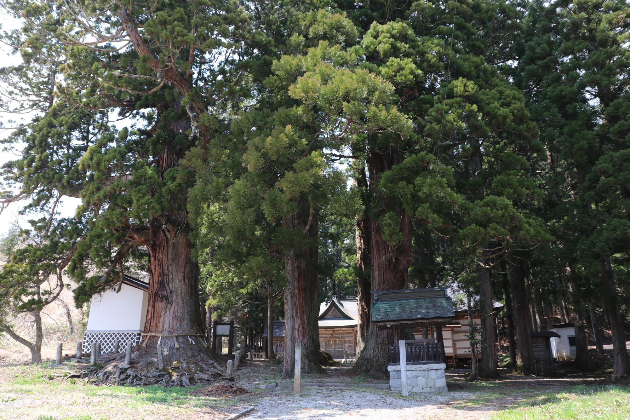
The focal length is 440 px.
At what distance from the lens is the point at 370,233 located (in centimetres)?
1429

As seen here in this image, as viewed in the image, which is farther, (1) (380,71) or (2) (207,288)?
(2) (207,288)

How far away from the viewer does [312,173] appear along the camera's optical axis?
9.39m

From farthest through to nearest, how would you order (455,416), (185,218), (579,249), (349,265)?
(349,265) > (185,218) > (579,249) > (455,416)

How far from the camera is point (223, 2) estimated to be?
12.6 metres

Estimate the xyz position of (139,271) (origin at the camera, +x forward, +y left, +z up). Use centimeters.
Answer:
(2948, 1187, -412)

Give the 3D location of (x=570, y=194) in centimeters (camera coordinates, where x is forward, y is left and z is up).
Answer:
(1602, -935, 57)

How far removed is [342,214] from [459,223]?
131 inches

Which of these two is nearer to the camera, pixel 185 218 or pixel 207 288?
pixel 185 218

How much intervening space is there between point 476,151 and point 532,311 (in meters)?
17.5

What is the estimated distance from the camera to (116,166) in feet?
40.2

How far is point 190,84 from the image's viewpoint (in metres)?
12.7

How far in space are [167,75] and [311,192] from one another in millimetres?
5380

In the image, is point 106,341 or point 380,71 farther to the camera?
point 106,341

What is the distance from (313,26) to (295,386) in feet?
30.3

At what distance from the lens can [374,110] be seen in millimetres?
9148

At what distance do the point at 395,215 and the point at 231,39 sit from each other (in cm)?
689

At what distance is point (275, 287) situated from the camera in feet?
62.4

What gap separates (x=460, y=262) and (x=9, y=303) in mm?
14391

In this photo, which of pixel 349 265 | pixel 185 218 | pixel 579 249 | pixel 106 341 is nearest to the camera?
pixel 579 249

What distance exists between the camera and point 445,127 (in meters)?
10.7

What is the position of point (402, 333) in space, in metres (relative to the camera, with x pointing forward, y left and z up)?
(12.37, -2.47, -3.48)

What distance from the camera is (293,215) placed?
12602mm
